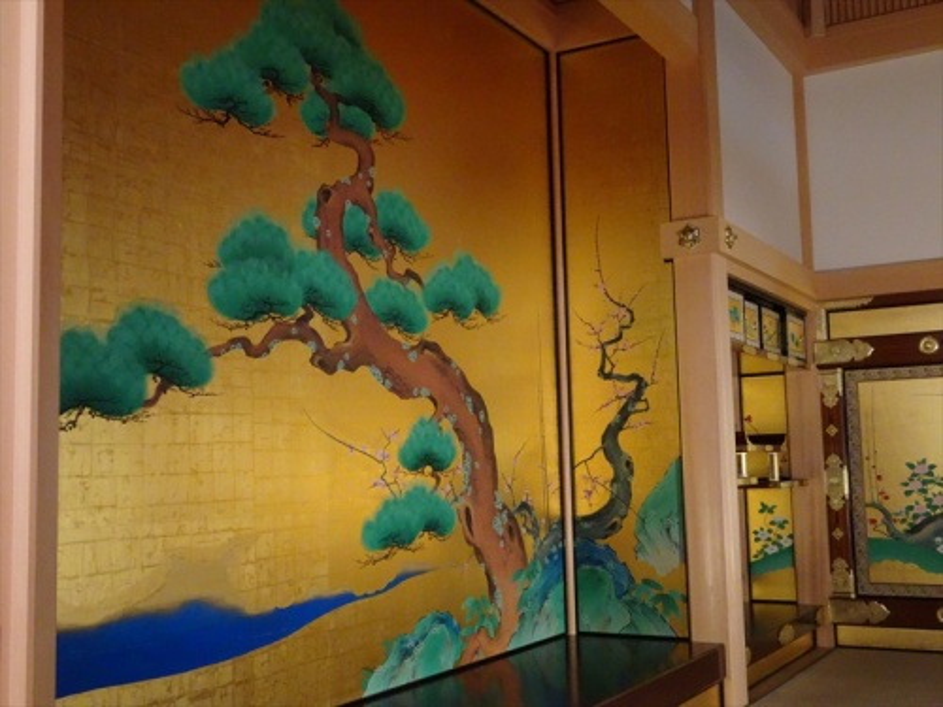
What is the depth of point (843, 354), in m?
6.839
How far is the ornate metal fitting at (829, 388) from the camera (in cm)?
671.0
